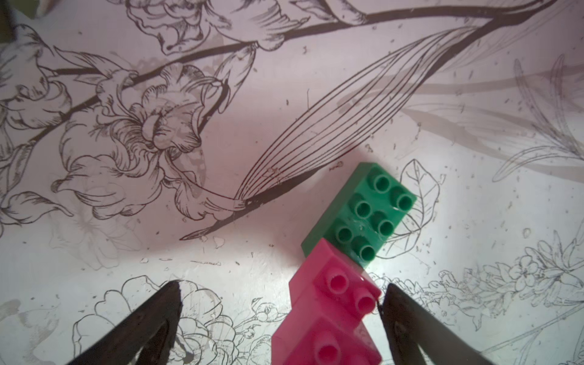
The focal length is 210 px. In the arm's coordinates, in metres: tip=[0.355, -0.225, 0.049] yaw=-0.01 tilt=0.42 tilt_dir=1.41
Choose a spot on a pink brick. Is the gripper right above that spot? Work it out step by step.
Pink brick: at (329, 271)
Going straight down, the gripper lands at: (279, 259)
Gap right in the image ≈ 0.021 m
Gap up in the image ≈ 0.011 m (measured in the arm's xy plane; from this camera angle, the point appears below the landing spot)
Image right, in the arm's axes = (cos(yaw), sin(yaw)) = (cos(-0.01), sin(-0.01)) = (1.000, -0.010)
Image up, in the arm's axes = (-sin(yaw), cos(yaw)) = (0.010, 1.000)
Move = gap right · image right + gap up · image up = 0.021 · (1.000, -0.010) + 0.011 · (0.010, 1.000) = (0.021, 0.011) m
New position = tip + move = (0.355, -0.225) + (0.021, 0.011) = (0.376, -0.214) m
Length of the move = √(0.021² + 0.011²) = 0.024 m
Lined up (within 0.02 m)? 0.024 ≥ 0.02, so no
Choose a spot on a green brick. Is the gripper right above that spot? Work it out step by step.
Green brick: at (366, 212)
Going straight down, the gripper lands at: (279, 259)
Gap right in the image ≈ 0.047 m
Gap up in the image ≈ 0.032 m
Image right, in the arm's axes = (cos(yaw), sin(yaw)) = (cos(-0.01), sin(-0.01)) = (1.000, -0.010)
Image up, in the arm's axes = (-sin(yaw), cos(yaw)) = (0.010, 1.000)
Move = gap right · image right + gap up · image up = 0.047 · (1.000, -0.010) + 0.032 · (0.010, 1.000) = (0.047, 0.032) m
New position = tip + move = (0.355, -0.225) + (0.047, 0.032) = (0.402, -0.193) m
Length of the move = √(0.047² + 0.032²) = 0.057 m
Lined up (within 0.02 m)? 0.057 ≥ 0.02, so no
